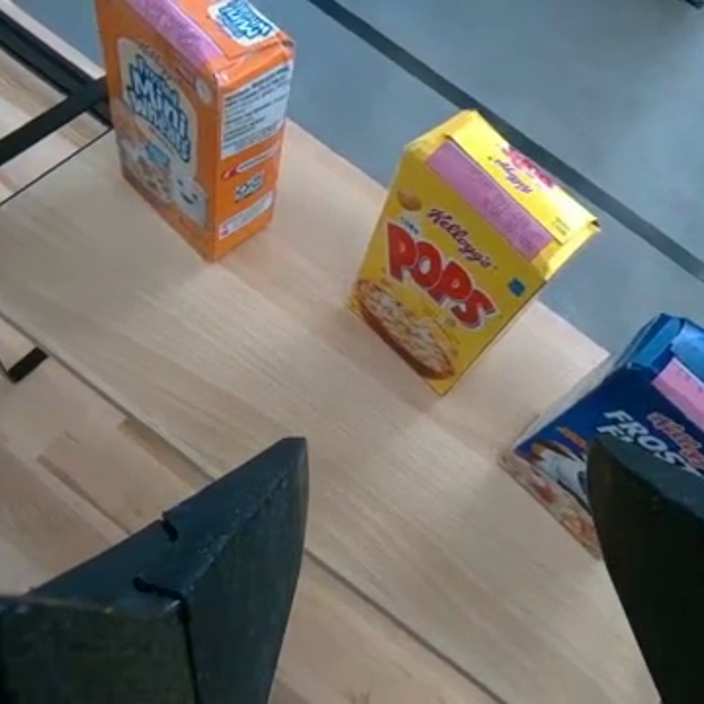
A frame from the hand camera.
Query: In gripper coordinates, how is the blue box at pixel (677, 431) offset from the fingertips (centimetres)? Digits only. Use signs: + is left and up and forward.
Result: (-9.0, -5.0, 10.6)
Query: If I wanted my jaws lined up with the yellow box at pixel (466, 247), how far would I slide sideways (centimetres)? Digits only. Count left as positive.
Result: -1.7
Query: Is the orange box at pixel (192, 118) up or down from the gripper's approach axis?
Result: up
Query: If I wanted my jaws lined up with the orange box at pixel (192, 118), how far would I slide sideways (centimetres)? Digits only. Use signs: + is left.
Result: 9.2
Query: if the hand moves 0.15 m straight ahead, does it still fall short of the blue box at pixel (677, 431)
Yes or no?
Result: No.
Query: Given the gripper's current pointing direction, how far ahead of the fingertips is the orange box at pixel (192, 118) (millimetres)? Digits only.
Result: 175
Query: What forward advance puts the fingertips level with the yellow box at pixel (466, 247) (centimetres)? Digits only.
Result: 15.4
